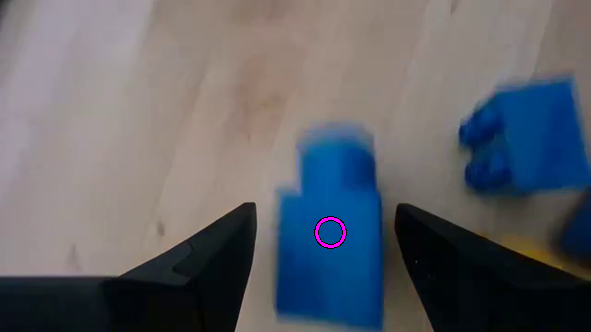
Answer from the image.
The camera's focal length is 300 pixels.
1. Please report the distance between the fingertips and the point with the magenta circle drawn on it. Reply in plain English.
Right now, the point with the magenta circle drawn on it is 1.5 cm from the gripper tips.
